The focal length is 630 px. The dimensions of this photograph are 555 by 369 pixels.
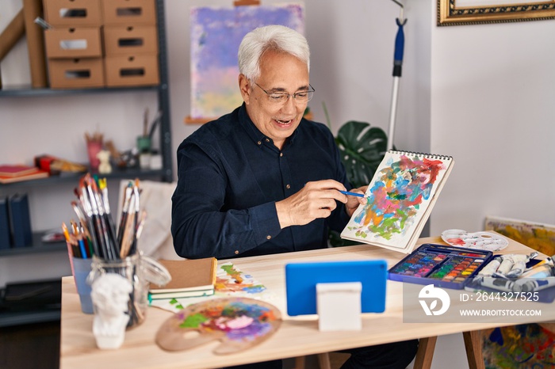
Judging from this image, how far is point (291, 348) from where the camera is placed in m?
1.31

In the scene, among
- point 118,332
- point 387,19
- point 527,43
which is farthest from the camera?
point 387,19

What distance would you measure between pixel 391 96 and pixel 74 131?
1915 mm

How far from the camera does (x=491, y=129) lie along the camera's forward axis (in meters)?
2.84

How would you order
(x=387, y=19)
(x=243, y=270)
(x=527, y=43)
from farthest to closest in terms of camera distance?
(x=387, y=19)
(x=527, y=43)
(x=243, y=270)

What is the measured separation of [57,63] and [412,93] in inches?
74.2

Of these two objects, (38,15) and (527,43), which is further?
(38,15)

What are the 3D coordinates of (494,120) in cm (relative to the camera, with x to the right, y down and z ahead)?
(98, -29, 283)

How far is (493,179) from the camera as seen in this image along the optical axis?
288 cm

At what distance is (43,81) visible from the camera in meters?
3.47

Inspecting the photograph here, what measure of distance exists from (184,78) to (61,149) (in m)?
0.86

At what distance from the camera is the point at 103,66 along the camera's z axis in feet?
11.3

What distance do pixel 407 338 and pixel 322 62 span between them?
8.72 feet

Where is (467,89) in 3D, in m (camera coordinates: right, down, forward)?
(0.86, -0.43, 2.82)

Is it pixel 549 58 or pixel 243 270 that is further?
pixel 549 58

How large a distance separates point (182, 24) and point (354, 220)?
2.26m

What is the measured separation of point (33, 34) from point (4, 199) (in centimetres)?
93

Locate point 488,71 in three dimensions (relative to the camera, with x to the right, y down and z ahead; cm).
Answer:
(95, -51, 280)

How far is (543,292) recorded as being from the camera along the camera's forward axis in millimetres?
1506

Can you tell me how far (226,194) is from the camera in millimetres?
2119

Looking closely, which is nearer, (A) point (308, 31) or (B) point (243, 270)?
(B) point (243, 270)

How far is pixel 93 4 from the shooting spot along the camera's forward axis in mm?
3350

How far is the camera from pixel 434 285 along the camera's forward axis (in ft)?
5.28
